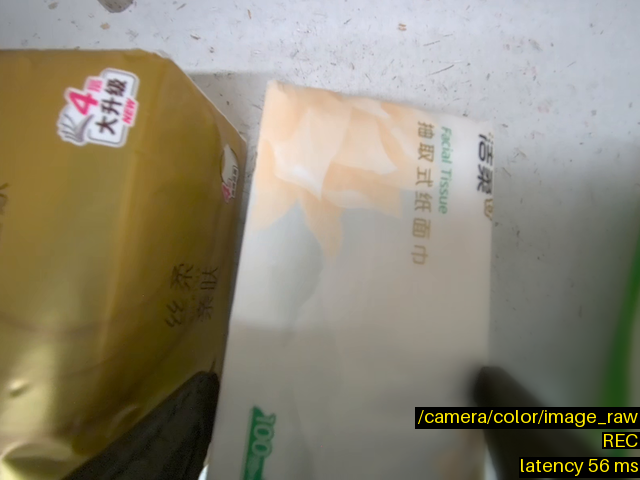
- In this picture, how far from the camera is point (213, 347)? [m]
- Around 0.140 m.
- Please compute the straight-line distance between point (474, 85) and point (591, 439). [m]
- Around 0.183 m.
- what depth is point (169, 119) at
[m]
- Around 0.103 m.
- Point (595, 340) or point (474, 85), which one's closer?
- Point (595, 340).
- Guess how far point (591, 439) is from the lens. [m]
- Around 0.118 m.
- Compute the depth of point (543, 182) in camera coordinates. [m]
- Around 0.141 m.
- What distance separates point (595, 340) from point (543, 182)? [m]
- Around 0.081 m.
